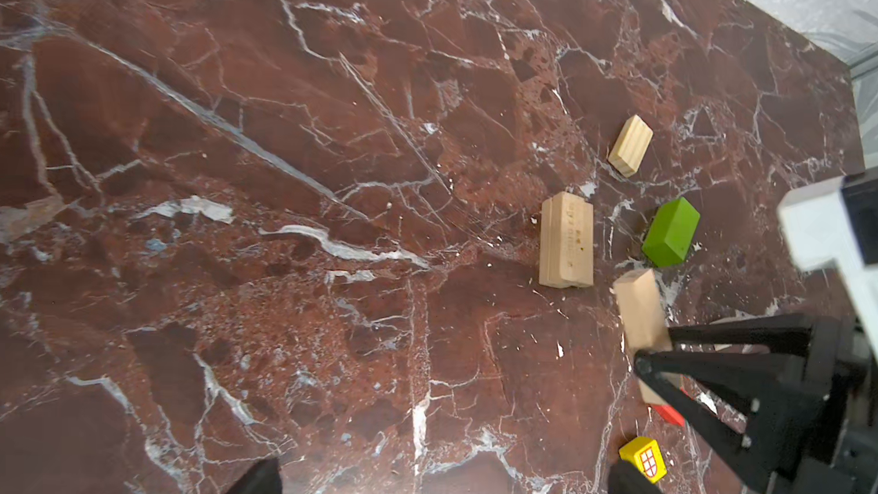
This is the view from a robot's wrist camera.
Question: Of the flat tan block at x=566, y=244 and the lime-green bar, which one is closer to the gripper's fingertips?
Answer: The flat tan block.

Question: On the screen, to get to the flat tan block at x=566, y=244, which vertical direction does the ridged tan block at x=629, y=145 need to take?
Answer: Down.

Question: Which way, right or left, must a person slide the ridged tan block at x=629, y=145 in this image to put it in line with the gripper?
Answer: Left.

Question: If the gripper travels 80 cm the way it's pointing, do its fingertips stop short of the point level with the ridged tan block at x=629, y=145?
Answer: Nope.

